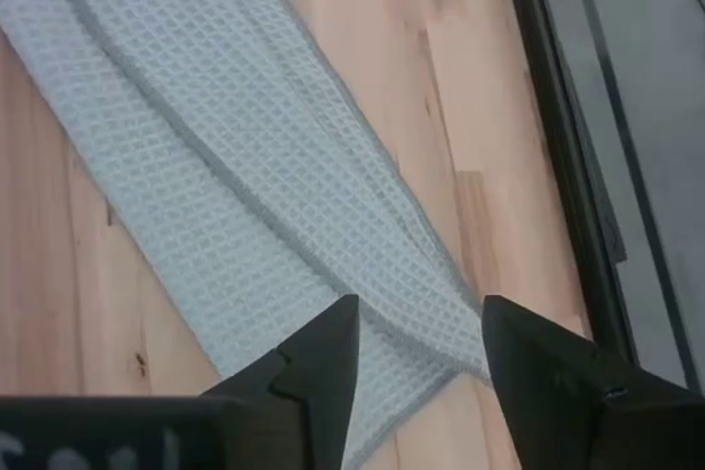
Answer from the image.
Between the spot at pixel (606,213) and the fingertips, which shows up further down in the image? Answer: the fingertips
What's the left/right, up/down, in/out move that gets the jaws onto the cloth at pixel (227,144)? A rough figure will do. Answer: 99 mm to the left, 21 mm up and 148 mm forward
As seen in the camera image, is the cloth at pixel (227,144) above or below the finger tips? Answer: above
